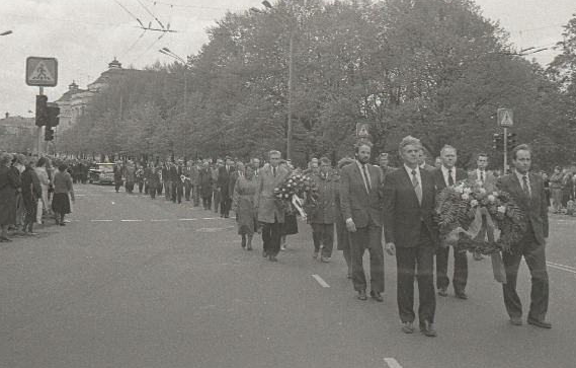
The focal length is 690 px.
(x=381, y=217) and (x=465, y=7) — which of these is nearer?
(x=381, y=217)

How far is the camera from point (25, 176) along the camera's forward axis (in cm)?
1590

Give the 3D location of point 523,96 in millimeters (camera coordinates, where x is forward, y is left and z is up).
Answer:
(36834, -12456, 4607)

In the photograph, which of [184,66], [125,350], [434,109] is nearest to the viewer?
[125,350]

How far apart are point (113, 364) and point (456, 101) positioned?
31838 mm

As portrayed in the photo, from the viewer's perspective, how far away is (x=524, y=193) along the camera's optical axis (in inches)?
276

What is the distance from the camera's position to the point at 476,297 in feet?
27.8

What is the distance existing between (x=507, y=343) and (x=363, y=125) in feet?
69.0

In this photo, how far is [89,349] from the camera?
586 centimetres

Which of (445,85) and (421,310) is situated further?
(445,85)

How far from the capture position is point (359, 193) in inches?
331

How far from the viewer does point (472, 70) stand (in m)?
34.8

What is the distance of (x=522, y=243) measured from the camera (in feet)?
23.0

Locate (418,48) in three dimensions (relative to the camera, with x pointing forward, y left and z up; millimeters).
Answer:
(35972, -6767, 7037)

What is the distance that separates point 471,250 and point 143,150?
196 ft

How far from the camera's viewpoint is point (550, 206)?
33.8 m

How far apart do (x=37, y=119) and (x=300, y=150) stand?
2462 centimetres

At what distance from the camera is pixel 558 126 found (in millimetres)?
40463

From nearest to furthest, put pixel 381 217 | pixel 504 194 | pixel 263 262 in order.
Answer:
pixel 504 194
pixel 381 217
pixel 263 262

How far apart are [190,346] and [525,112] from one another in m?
34.0

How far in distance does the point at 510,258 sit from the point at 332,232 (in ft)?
16.6

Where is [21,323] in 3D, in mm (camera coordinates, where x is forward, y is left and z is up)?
(6831, 2624, -1376)

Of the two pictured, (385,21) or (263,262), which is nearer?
(263,262)
